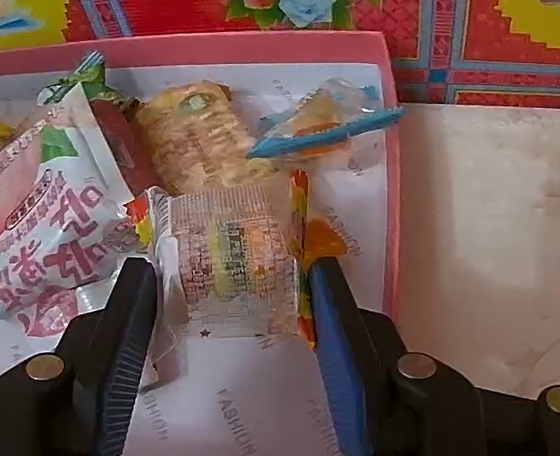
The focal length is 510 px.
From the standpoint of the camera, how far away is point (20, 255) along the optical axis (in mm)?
145

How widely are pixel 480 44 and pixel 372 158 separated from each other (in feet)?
0.22

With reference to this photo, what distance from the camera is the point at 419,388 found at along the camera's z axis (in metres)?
0.08

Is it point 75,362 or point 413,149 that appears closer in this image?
point 75,362

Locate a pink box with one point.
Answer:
(386, 166)

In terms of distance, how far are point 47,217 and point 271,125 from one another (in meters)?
0.10

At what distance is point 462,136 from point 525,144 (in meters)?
0.03

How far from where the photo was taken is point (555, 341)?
0.466 ft

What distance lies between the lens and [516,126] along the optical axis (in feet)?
0.64

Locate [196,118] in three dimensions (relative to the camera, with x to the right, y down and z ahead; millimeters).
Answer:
(-32, -41, 186)

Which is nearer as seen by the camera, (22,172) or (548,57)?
(22,172)

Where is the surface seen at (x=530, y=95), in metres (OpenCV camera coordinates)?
(0.116, -0.056, 0.205)

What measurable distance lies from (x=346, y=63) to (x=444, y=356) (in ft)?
0.40

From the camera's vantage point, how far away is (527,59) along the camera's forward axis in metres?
0.19

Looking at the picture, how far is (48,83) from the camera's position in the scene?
236 millimetres

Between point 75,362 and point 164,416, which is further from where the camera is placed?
point 164,416

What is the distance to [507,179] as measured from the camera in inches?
7.08

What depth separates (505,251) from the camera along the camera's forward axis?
0.16 m
